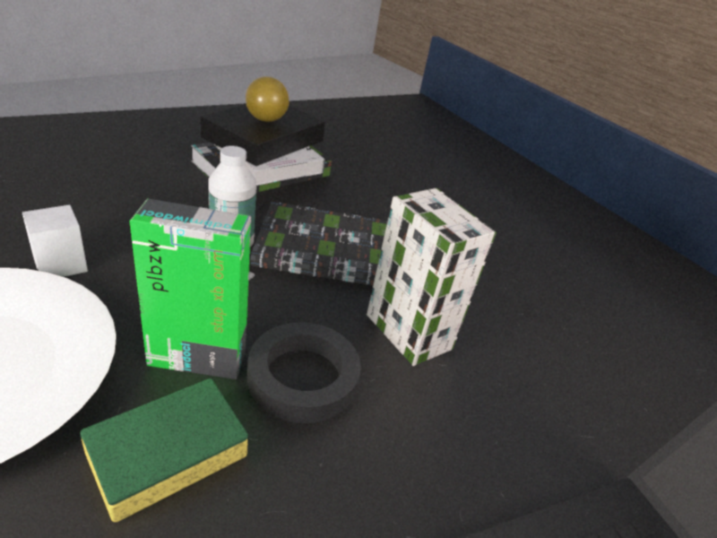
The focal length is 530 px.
> Estimate the distance between the camera and the ball at (267, 99).
78.9 centimetres
> quick q: the book at (319, 243) under 40 centimetres from the cam?
nope
> Can you tell if the box at (262, 134) is closer to the camera than point (252, 321)?
nope
> What is the depth value of point (546, 425)?
54.9 centimetres
> What's the spatial distance between the book at (319, 243) and the ball at (267, 99)?
24.5 centimetres
> At what distance from the camera does point (106, 465) appear?
40.9 centimetres
> Tell which is farther away: point (714, 535) or point (559, 307).
point (559, 307)
